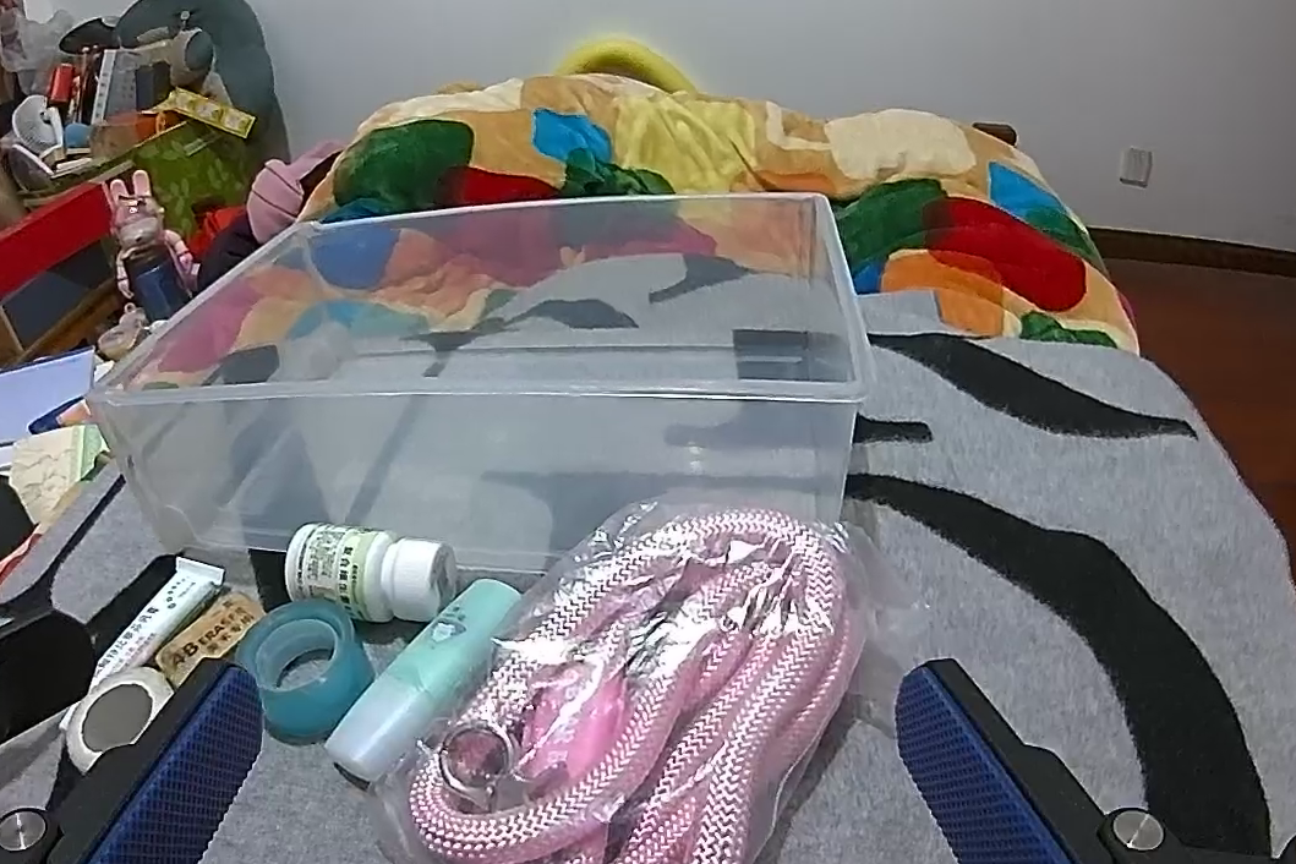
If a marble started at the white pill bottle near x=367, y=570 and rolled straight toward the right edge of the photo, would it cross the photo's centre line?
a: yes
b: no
a
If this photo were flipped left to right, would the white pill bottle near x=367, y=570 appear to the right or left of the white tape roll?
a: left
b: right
a
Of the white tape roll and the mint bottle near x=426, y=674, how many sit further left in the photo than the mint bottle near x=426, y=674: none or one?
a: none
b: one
b
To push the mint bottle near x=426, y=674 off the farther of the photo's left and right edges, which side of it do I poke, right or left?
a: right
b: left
b
